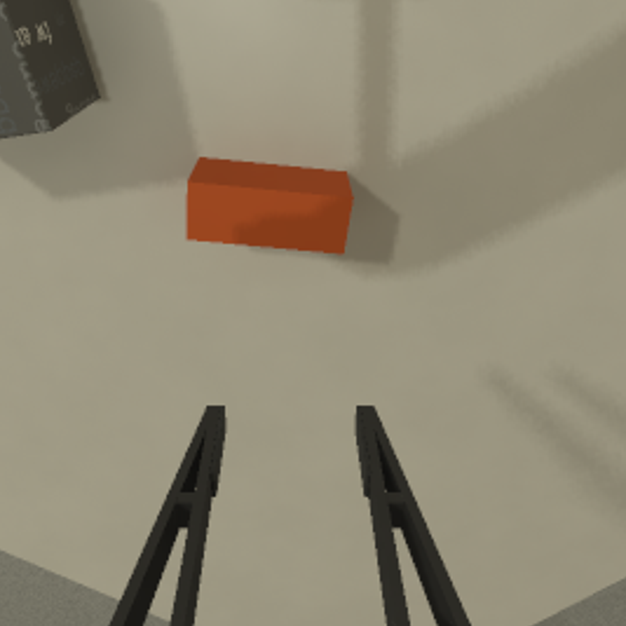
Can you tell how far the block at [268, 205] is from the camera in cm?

22.7 centimetres

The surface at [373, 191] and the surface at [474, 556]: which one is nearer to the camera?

the surface at [373, 191]

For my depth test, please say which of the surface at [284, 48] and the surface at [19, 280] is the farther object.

the surface at [19, 280]

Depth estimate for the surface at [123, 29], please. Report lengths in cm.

20.9 centimetres

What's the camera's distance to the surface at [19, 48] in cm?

16.4 centimetres

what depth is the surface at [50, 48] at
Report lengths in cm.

18.3 centimetres

